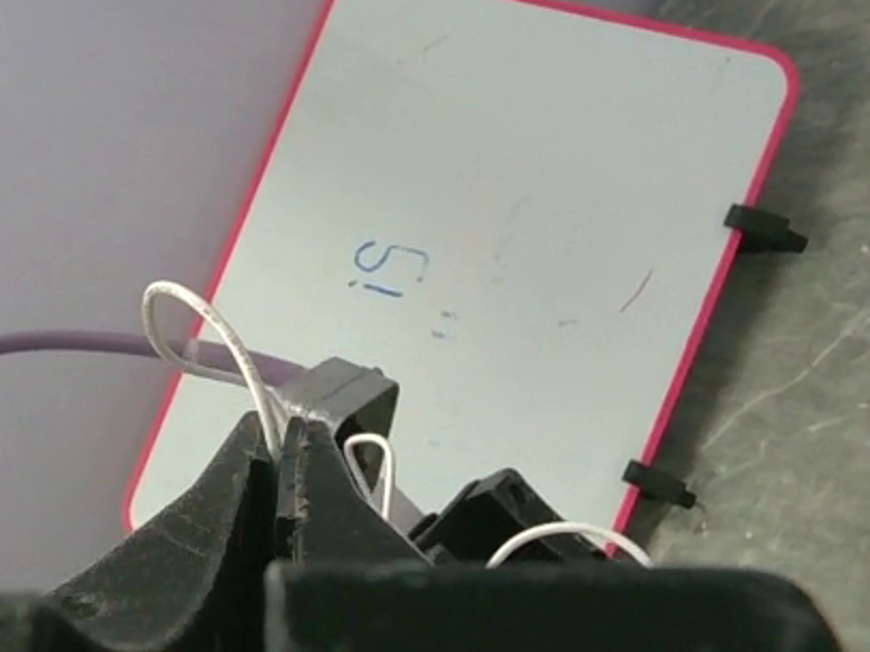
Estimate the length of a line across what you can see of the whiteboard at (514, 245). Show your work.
True span ≈ 29.3 cm
Edge pixels: (271, 147), (704, 322)
Apparent span = √((704 - 271)² + (322 - 147)²) = 467 px
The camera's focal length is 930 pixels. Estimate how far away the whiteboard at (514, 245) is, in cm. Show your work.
Depth = focal length × true span / apparent span = 930 × 29.3 / 467 = 58.3 cm
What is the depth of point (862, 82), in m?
0.526
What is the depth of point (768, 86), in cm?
51.3
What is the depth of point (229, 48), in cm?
61.8
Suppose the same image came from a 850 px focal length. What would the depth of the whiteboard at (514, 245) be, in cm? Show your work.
Depth = focal length × true span / apparent span = 850 × 29.3 / 467 = 53.3 cm
